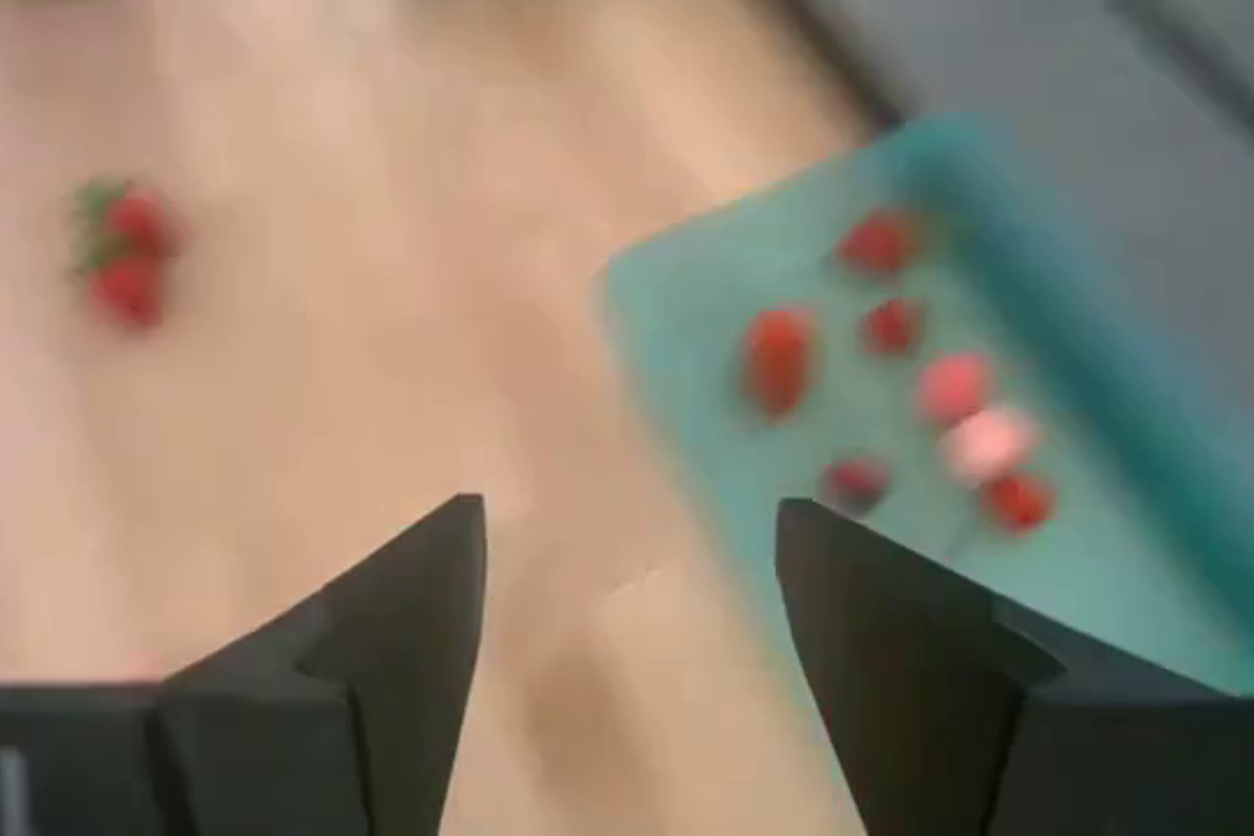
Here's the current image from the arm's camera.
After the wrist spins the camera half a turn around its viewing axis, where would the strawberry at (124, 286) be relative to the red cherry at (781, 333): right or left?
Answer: right
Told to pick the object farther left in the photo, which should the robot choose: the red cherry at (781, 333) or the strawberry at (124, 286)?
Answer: the strawberry
